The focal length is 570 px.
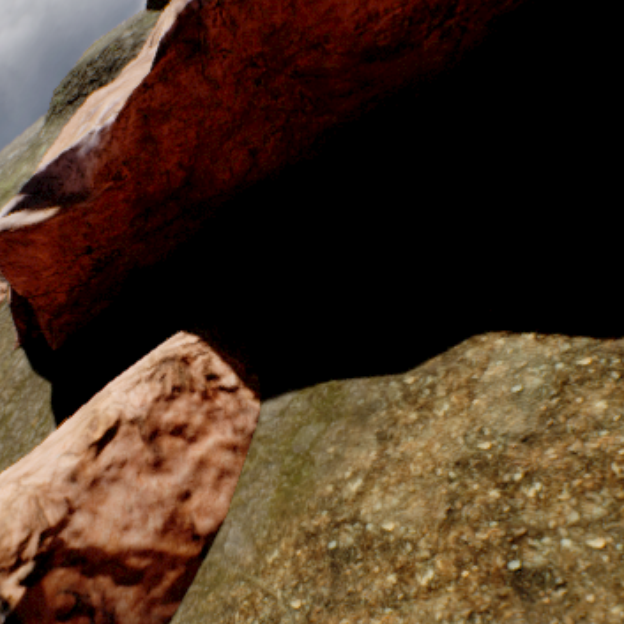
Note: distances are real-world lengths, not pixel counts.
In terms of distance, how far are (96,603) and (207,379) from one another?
5.53 metres

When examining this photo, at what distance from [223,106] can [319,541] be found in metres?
13.0

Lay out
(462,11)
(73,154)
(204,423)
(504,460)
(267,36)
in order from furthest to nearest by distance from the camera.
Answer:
(73,154) → (462,11) → (267,36) → (204,423) → (504,460)

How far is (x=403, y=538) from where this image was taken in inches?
390

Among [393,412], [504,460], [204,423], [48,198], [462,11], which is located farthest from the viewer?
[48,198]

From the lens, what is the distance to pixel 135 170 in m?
17.8

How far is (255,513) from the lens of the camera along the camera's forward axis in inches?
467

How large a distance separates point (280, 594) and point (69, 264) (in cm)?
1474

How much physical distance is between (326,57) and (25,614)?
1613cm

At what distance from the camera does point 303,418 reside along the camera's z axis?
1287 cm

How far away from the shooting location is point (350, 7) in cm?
1541

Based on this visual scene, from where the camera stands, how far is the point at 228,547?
1167 centimetres

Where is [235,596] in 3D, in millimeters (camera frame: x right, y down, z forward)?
(-1532, 5473, 10815)

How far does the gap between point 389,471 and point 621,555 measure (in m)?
3.69

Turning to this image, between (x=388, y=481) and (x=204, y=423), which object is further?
(x=204, y=423)

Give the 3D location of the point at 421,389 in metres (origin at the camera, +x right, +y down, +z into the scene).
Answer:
(2.03, 1.53, 11.67)

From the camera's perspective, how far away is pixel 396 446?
11132 millimetres

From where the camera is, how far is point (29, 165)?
5188cm

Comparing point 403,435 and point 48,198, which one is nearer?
point 403,435

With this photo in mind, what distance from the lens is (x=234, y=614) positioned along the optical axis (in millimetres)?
10587

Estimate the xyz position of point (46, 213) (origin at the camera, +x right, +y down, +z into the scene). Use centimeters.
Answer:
(-934, -347, 1851)

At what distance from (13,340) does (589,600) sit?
26.3 meters

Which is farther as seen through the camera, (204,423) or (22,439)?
(22,439)
